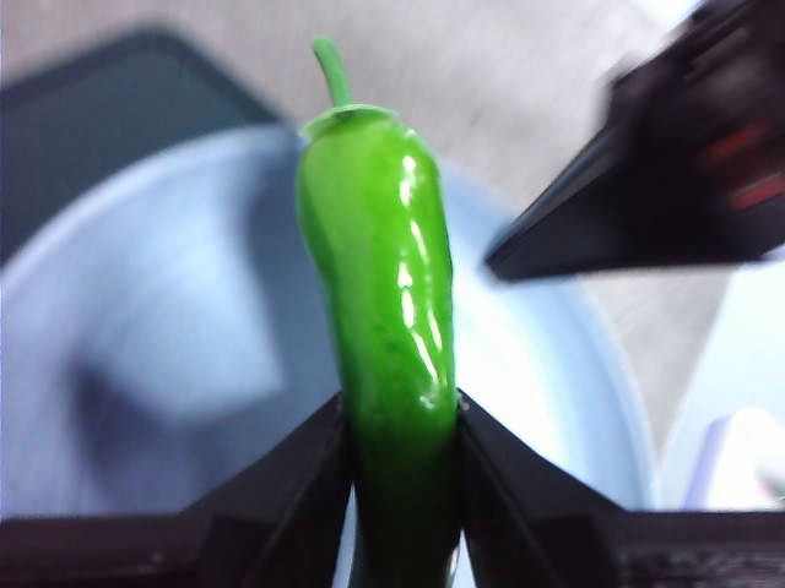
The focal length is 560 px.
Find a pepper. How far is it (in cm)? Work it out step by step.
Pixel: (384, 320)
Opposite edges: (332, 319), (451, 302)
Apparent size = √((451 − 332)² + (319 − 302)²) = 120 px
Physical size ≈ 2.4 cm
Distance from the camera = focal length × physical size ÷ apparent size = 560 × 2.4 ÷ 120 = 11.2 cm
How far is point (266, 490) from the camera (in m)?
0.085
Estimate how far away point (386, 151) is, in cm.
11.1
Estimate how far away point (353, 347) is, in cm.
11.0
